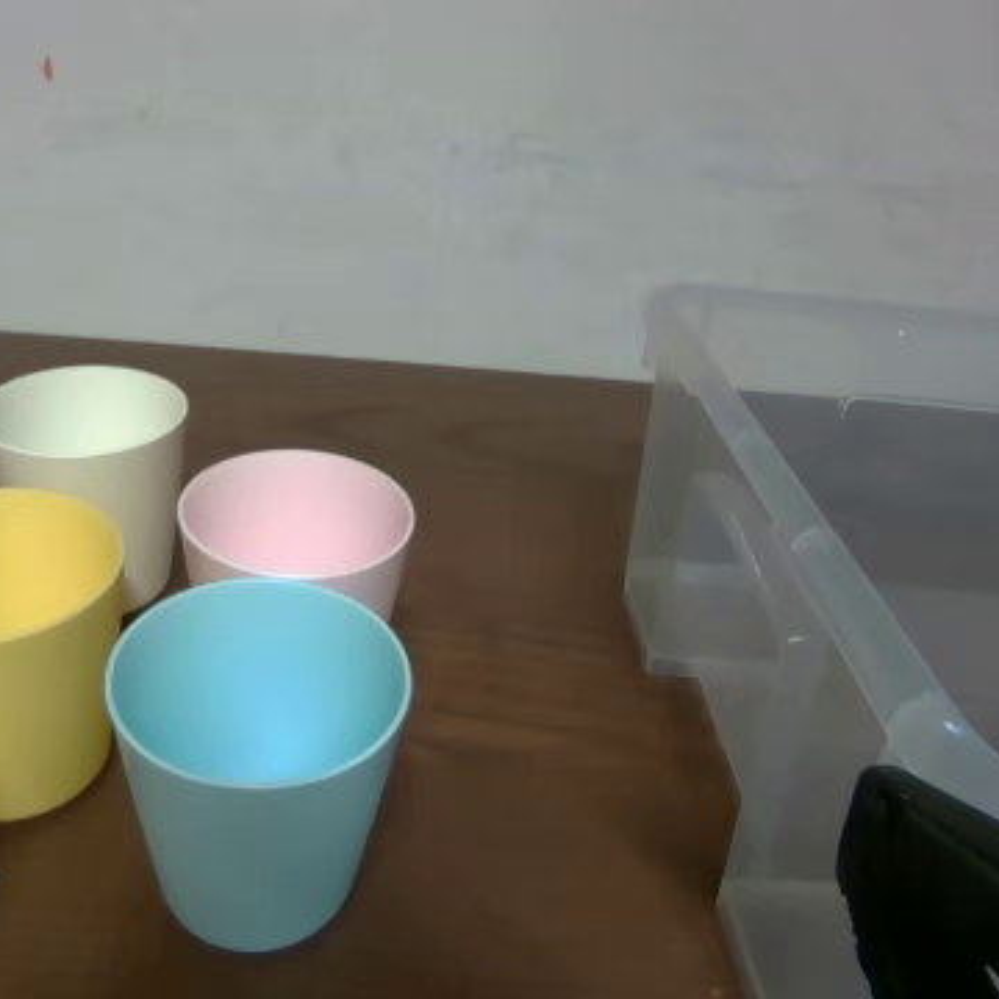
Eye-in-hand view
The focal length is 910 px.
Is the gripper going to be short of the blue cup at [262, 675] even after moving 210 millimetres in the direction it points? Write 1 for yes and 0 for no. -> 0
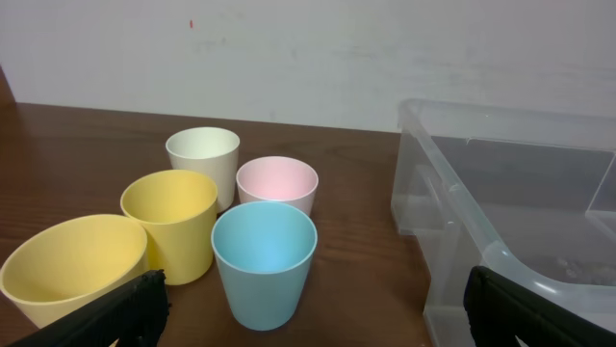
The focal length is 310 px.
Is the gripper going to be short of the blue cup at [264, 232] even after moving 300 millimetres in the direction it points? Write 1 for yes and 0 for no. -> 0
